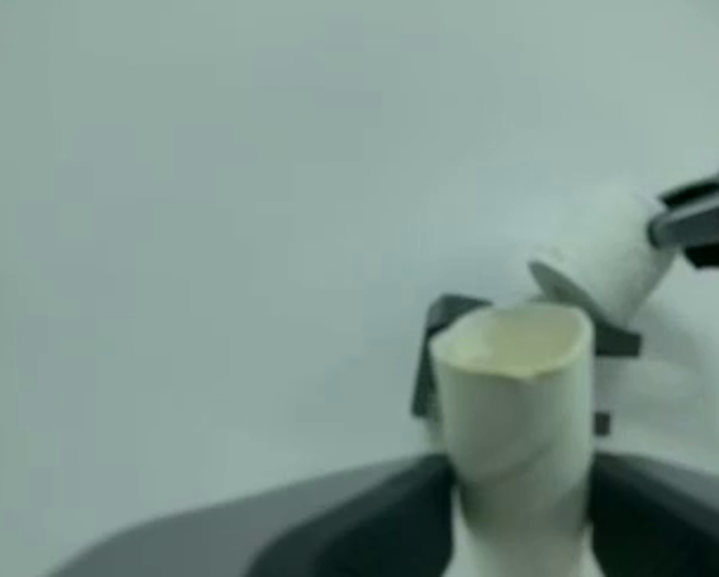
line length the surface at (288, 288) to the surface at (459, 214) - 171 millimeters
the surface at (456, 312) distance from the surface at (463, 127) - 231 millimeters
3D dist the surface at (520, 62) to the surface at (309, 100) - 257 millimeters
depth of the surface at (456, 312) - 229 millimeters
distance from camera to the surface at (288, 288) - 333 millimeters
the surface at (459, 214) distance from lens - 336 millimeters
